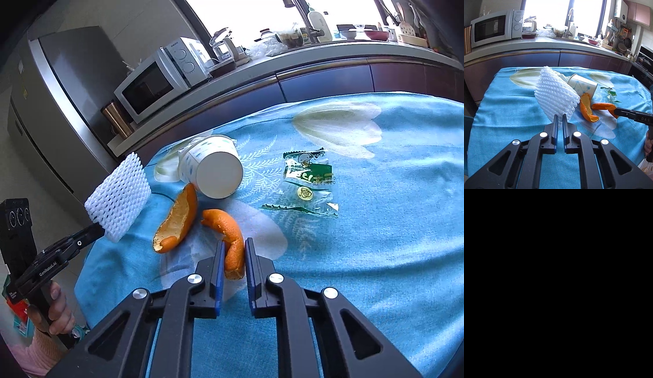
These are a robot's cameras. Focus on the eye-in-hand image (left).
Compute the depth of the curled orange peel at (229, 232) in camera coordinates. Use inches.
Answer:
Around 5.0 in.
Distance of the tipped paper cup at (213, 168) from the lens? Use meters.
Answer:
Around 0.176 m.
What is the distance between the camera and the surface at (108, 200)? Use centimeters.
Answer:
Around 17.6 cm.
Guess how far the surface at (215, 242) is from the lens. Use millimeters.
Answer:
Around 164 mm.
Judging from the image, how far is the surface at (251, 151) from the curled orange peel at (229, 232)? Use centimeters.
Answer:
Around 14.7 cm.
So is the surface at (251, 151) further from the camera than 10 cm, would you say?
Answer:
Yes.
